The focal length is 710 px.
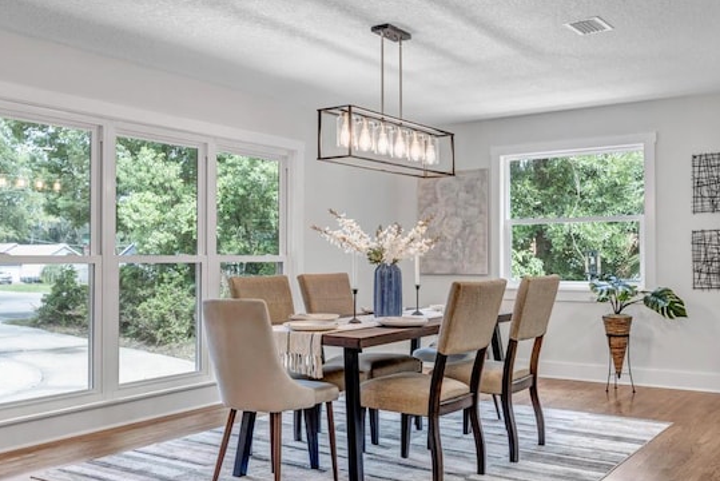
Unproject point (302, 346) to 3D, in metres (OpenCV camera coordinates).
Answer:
(-0.26, 0.49, 3.23)

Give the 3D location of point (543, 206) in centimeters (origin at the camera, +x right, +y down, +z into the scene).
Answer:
(171, -32, 662)

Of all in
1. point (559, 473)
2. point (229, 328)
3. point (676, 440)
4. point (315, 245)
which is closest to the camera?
point (229, 328)

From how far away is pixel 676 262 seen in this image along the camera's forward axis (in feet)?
19.3

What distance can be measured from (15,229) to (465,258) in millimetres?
4172

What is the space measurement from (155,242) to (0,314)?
1.18 m

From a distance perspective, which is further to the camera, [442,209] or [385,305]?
[442,209]

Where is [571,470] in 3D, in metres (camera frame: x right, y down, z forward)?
(1.06, 1.15, 3.51)

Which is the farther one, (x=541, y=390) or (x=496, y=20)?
(x=541, y=390)

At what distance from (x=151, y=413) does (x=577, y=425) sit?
9.29 ft

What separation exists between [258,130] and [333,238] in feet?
7.28

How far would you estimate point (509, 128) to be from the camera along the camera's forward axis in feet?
22.1

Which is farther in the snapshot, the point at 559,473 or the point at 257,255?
the point at 257,255

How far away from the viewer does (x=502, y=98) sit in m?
5.86

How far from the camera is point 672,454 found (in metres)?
3.79

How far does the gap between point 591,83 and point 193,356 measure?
3.63 m

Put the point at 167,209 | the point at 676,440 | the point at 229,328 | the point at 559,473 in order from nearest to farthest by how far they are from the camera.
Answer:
the point at 229,328, the point at 559,473, the point at 676,440, the point at 167,209

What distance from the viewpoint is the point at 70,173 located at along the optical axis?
443 cm

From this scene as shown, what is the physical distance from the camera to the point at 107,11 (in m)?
3.73

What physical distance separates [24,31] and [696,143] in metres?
5.02

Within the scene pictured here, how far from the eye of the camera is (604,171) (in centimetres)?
632

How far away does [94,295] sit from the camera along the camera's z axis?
14.8 ft

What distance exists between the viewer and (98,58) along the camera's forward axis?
4.51 m
